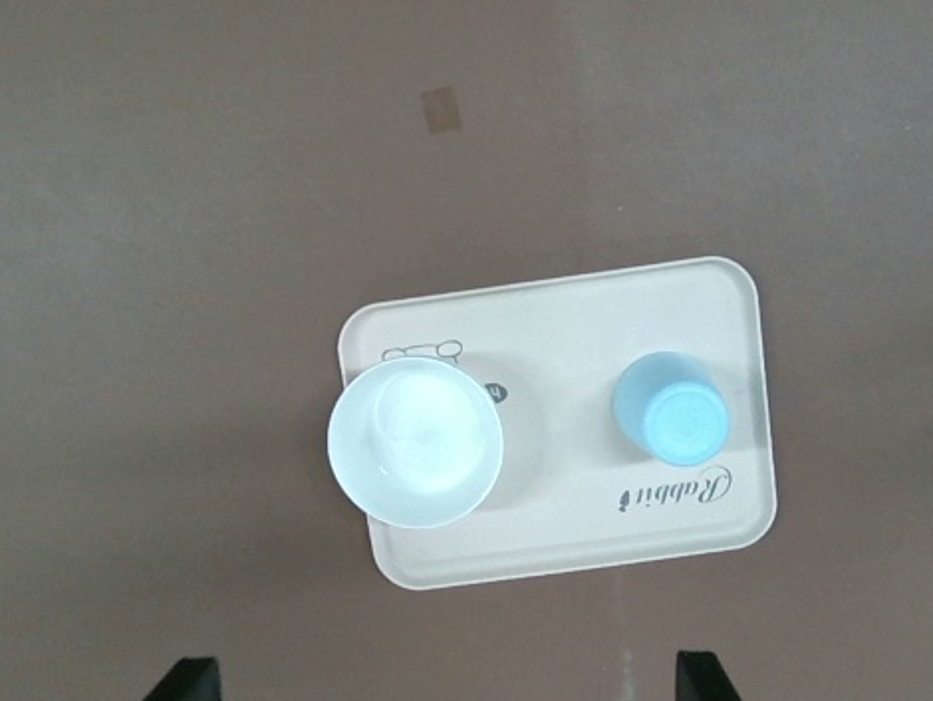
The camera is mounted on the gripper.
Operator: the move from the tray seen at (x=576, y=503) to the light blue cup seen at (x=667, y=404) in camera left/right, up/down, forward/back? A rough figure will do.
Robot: Right: 47 millimeters, up: 79 millimeters, back: 103 millimeters
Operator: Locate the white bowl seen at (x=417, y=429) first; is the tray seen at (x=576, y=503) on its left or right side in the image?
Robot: Right
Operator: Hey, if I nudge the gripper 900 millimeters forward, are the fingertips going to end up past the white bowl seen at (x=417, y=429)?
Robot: Yes
